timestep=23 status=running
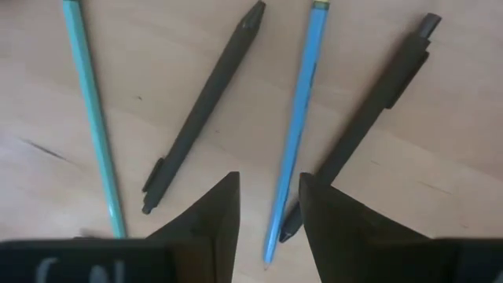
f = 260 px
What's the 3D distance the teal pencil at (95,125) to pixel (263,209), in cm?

11.5 centimetres

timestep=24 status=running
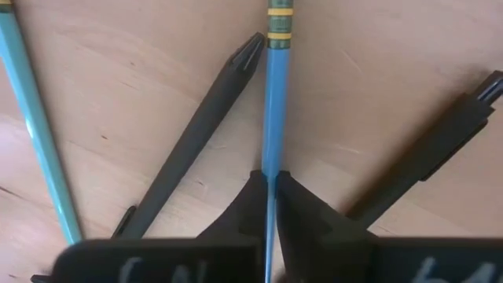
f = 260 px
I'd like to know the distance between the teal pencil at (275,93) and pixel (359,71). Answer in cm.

2.8 centimetres

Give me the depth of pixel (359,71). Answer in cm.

8.3 centimetres

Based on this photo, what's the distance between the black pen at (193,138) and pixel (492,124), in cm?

10.5 centimetres

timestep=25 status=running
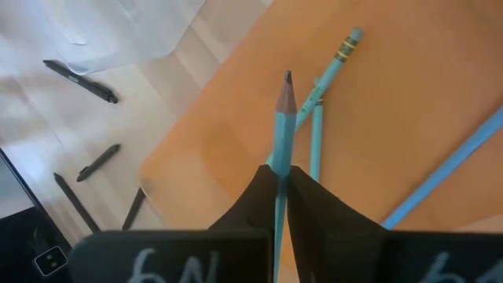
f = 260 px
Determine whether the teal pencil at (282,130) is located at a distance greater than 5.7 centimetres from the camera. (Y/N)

Y

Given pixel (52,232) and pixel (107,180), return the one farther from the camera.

pixel (52,232)

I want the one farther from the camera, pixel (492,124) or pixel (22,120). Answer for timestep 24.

pixel (22,120)

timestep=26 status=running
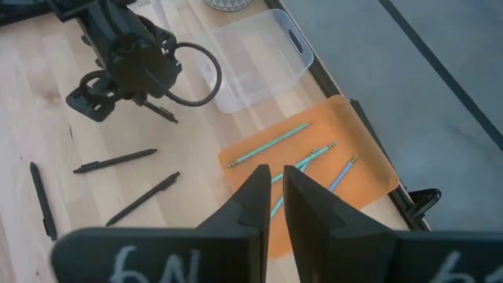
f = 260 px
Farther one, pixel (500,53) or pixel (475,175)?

pixel (500,53)

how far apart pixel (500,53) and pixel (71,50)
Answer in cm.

229.9 centimetres

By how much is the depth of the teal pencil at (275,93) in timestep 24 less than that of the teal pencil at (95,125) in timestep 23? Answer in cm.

6.4 centimetres

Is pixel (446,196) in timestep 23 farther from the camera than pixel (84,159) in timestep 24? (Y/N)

Y

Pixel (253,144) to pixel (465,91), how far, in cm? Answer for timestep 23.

10.6 centimetres

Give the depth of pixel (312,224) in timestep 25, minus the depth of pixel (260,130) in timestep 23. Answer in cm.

-7.7 centimetres

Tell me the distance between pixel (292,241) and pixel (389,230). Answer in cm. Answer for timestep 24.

5.8 centimetres

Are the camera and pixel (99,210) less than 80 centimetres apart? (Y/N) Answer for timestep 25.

Y

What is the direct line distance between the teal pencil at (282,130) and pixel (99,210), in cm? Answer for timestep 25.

43.2 centimetres

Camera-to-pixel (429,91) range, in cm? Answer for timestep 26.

151.6 centimetres

